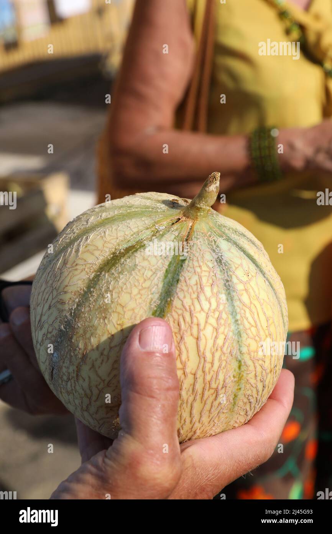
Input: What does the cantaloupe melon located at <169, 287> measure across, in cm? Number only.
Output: 13.4
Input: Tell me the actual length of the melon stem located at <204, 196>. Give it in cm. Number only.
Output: 2.8
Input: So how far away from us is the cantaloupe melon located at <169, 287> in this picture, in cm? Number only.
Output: 38.7
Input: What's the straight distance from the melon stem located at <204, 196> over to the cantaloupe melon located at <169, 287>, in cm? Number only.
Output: 5.3
